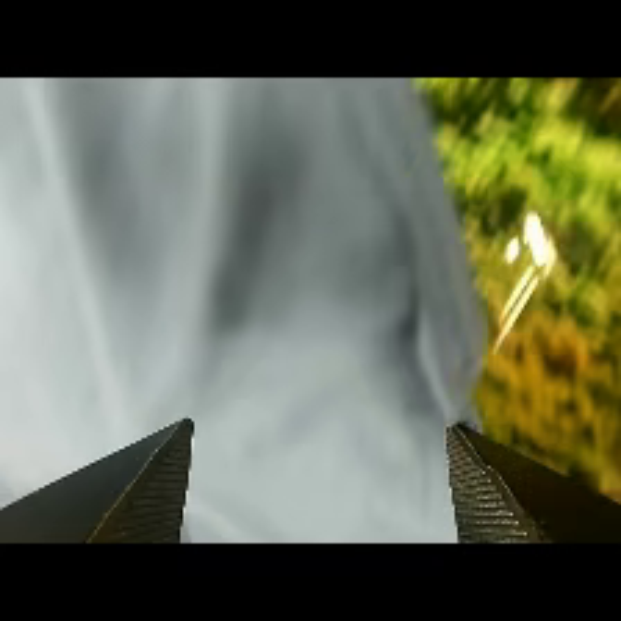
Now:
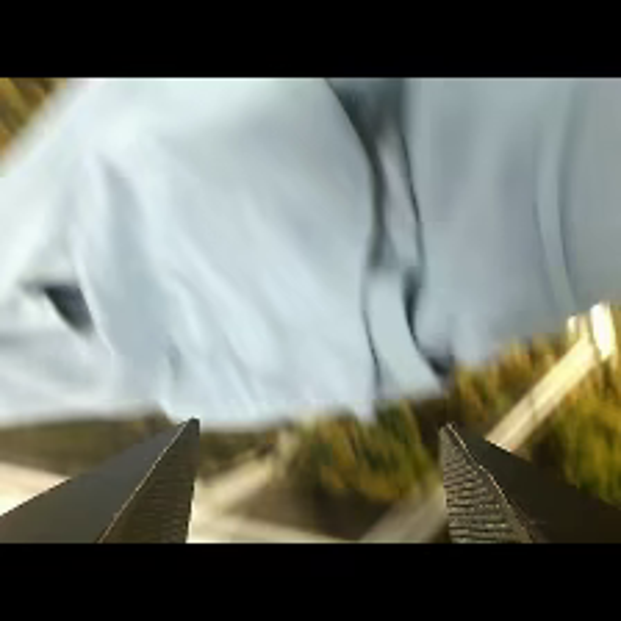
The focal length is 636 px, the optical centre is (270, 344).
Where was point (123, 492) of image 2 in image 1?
on the gripper
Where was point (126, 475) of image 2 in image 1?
on the gripper
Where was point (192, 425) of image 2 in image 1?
on the gripper
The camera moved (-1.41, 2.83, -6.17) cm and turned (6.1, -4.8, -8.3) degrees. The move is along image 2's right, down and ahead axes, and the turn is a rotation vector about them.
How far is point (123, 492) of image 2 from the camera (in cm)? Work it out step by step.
Same point in image 1: it moves with the camera, so can't triangulate
Estimated depth ≈ 12.1 cm
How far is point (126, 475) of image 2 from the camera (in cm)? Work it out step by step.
Same point in image 1: it moves with the camera, so can't triangulate
Estimated depth ≈ 12.7 cm
